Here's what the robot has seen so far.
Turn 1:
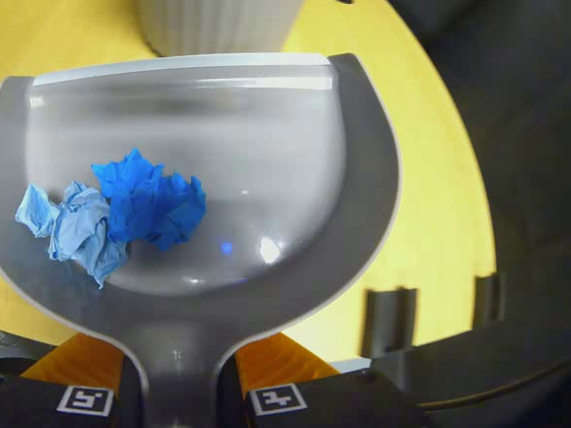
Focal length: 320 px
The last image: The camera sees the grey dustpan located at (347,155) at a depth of 164 mm.
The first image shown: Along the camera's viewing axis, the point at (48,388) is 54 mm out.
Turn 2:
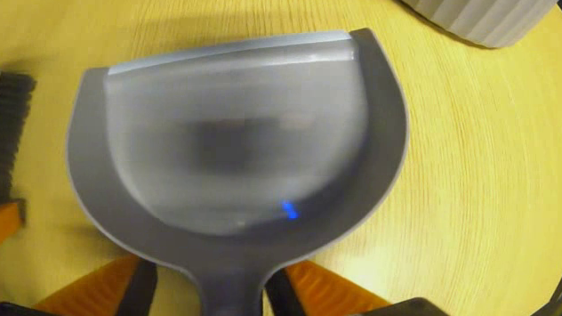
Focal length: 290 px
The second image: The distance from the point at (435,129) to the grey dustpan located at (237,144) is 143 mm.
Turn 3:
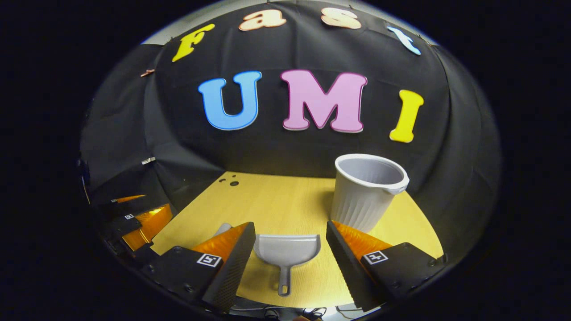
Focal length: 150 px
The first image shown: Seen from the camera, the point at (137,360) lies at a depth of 92 mm.
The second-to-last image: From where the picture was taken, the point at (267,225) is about 160 mm away.
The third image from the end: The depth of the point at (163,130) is 146 mm.
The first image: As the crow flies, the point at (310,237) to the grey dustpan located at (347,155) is 52 mm.
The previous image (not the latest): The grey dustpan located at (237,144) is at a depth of 172 mm.
